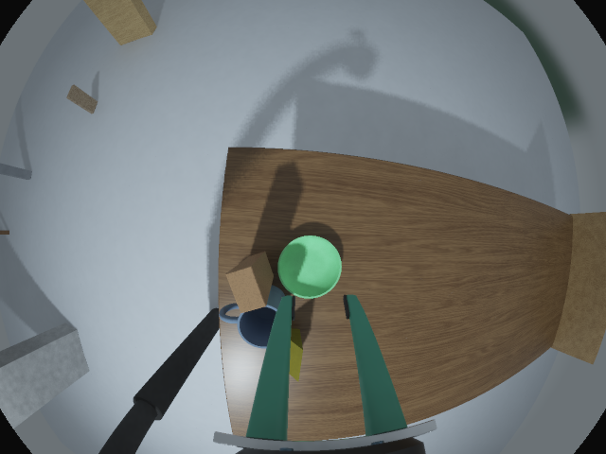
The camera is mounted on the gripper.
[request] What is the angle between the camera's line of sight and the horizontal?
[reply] 85 degrees
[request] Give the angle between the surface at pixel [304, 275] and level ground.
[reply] 1 degree
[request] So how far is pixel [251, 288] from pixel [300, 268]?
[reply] 6.3 in
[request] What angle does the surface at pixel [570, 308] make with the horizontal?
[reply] 90 degrees
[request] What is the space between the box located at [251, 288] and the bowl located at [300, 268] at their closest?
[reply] 0.4 in
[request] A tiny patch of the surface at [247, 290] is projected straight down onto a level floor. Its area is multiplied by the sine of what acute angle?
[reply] 90 degrees
